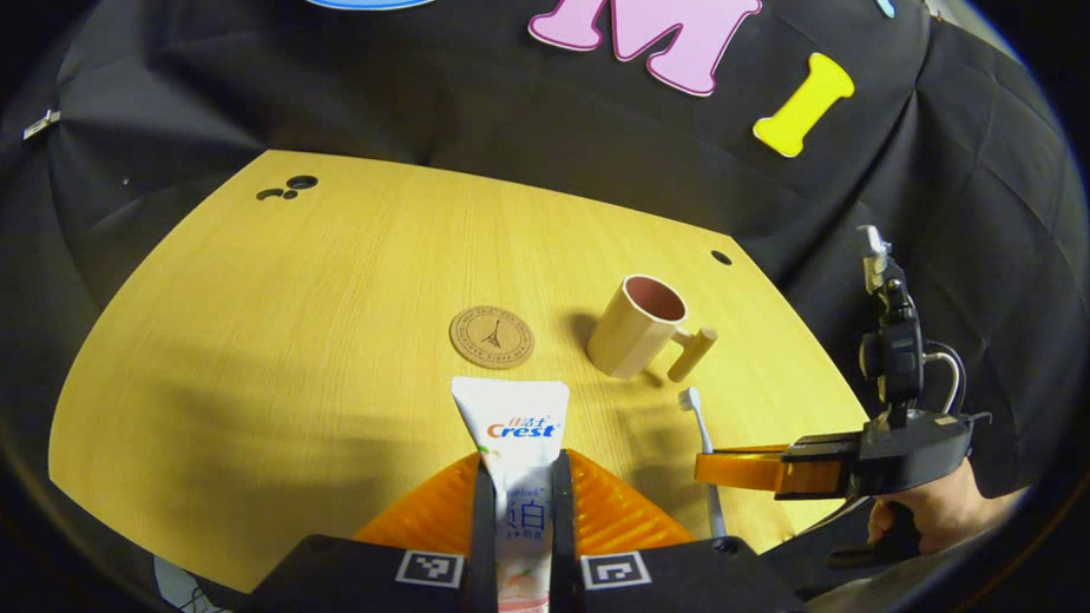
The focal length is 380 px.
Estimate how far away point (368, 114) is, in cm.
54.3
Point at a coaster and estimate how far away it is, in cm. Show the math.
Location: (490, 334)
Edge pixels: (451, 323), (531, 350)
Size in the image = √((531 - 451)² + (350 - 323)²) = 84 px
Physical size ≈ 9.4 cm
Distance = focal length · physical size / size in the image = 380 · 9.4 / 84 = 42.5 cm
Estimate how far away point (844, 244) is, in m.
0.75
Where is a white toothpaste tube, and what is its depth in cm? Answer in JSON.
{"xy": [511, 408], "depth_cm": 12.3}
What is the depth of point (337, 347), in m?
0.33
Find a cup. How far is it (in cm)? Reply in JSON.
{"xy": [642, 320], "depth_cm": 35.5}
